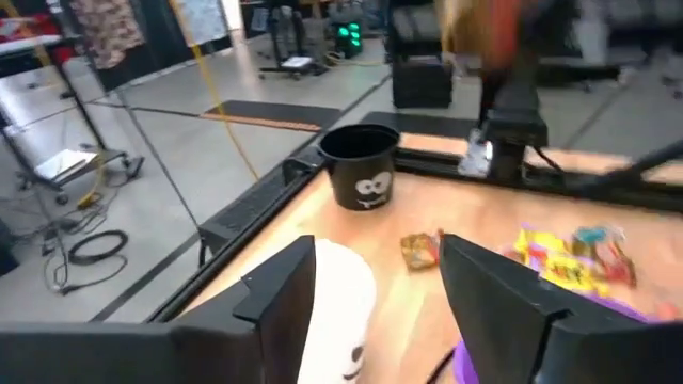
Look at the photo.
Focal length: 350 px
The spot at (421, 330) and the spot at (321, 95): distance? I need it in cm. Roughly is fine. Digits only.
369
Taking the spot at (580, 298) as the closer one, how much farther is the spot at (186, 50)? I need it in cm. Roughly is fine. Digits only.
543
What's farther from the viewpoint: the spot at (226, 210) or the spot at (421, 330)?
spot at (226, 210)
